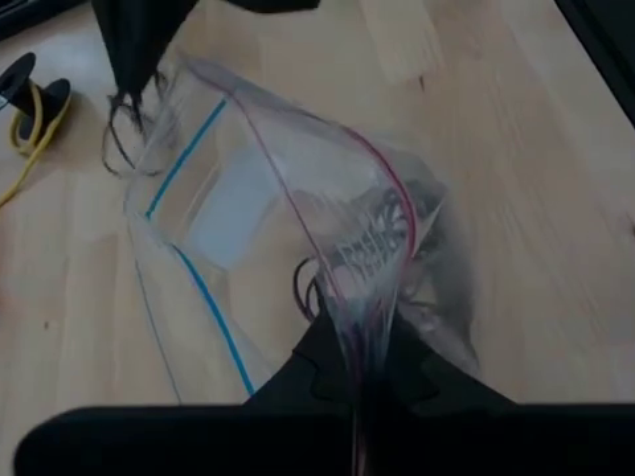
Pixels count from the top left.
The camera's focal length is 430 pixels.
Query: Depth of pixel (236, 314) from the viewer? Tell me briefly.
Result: I'd say 259mm.
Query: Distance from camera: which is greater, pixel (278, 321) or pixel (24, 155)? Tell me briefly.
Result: Pixel (24, 155).
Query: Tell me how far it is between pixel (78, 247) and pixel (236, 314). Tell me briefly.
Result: Estimated: 147mm.
